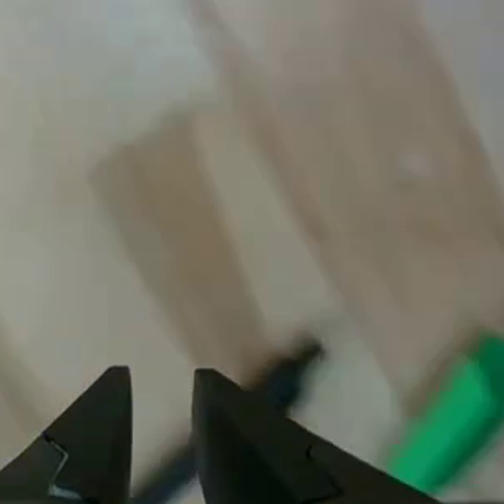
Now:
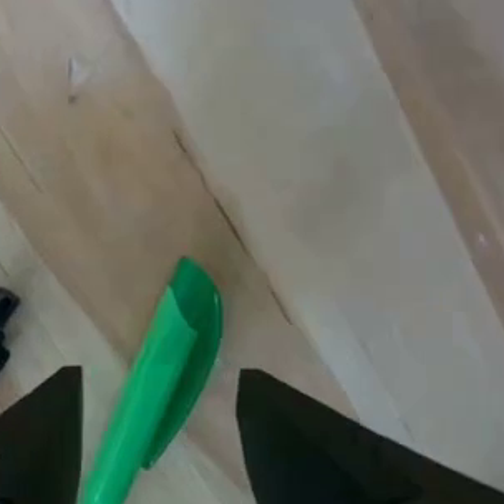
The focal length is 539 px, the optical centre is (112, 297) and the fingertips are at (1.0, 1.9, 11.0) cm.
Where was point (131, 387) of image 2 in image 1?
[415, 437]
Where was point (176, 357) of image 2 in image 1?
[469, 421]
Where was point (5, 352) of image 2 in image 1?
[296, 388]
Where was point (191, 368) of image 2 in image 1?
[481, 436]
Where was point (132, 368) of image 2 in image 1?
[417, 421]
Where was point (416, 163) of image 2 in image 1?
out of view
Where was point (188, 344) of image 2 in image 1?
[486, 415]
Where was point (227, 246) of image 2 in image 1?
out of view
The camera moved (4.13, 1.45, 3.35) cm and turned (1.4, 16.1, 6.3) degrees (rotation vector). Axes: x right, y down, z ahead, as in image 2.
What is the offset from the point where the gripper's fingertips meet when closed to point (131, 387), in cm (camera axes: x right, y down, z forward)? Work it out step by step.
Same point in image 1: (415, 437)
Lens distortion: small
With the camera's turn undone = (415, 437) rotated by (-1.4, -16.1, -6.3) degrees = (252, 412)
Shift in x = 252 - 131 = 121 px
Pixels from centre = 252 - 112 = 140 px
Depth = (focal length · move right - pixels from centre · move ahead) / shift = (539 · 4.13 - 140 · 3.35) / 121 = (2226.07 - 469) / 121 = 1757.07 / 121 = 14.5 cm
Right of the camera = (x - centre x) · depth / focal length = (131 - 112) · 14.5 / 539 = 0.5 cm
Down from the camera = (y - centre y) · depth / focal length = (387 - 297) · 14.5 / 539 = 2.4 cm
Offset = (right, down, depth) - fingertips = (0.5, 2.4, 14.5) - (1.0, 1.9, 11.0) = (-0.5, 0.5, 3.5) cm
Is that point where the fingertips would close? no
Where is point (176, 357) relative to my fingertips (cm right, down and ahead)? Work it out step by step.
Same point in image 1: (469, 421)
Lens distortion: small
With the camera's turn undone = (469, 421) rotated by (-1.4, -16.1, -6.3) degrees = (293, 391)
Shift in x = 293 - 176 = 117 px
Pixels from centre = 293 - 112 = 181 px
Depth = (focal length · move right - pixels from centre · move ahead) / shift = (539 · 4.13 - 181 · 3.35) / 117 = (2226.07 - 606.35) / 117 = 1619.72 / 117 = 13.8 cm
Right of the camera = (x - centre x) · depth / focal length = (176 - 112) · 13.8 / 539 = 1.6 cm
Down from the camera = (y - centre y) · depth / focal length = (357 - 297) · 13.8 / 539 = 1.5 cm
Offset = (right, down, depth) - fingertips = (1.6, 1.5, 13.8) - (1.0, 1.9, 11.0) = (0.6, -0.4, 2.8) cm
Is that point where the fingertips would close? no
